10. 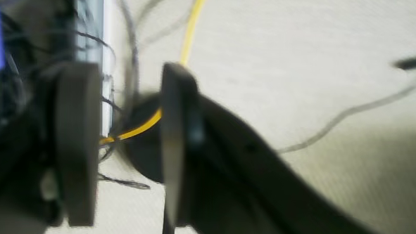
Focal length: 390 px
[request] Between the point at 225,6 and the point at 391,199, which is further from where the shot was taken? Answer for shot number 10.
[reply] The point at 391,199.
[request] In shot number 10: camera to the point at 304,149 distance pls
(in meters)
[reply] 0.438 m.
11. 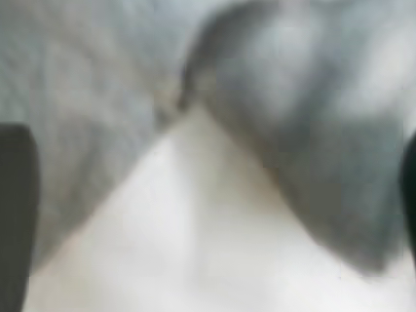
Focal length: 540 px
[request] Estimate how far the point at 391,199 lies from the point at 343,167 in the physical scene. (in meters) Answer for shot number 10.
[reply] 0.069 m.
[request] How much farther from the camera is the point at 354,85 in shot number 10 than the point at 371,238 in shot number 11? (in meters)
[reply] 0.282 m.
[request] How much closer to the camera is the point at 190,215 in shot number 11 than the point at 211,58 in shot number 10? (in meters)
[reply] 0.225 m.
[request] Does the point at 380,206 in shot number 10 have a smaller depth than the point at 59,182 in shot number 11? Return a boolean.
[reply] False
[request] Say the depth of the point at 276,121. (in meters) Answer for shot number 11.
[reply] 0.141 m.
